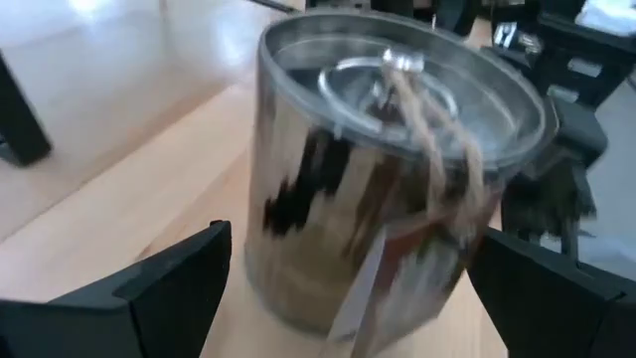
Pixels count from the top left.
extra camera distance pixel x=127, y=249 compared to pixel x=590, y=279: 6.6 cm
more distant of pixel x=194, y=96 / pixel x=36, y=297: Pixel x=194, y=96
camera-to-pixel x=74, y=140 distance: 16.6 cm
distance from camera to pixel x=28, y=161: 14.7 cm
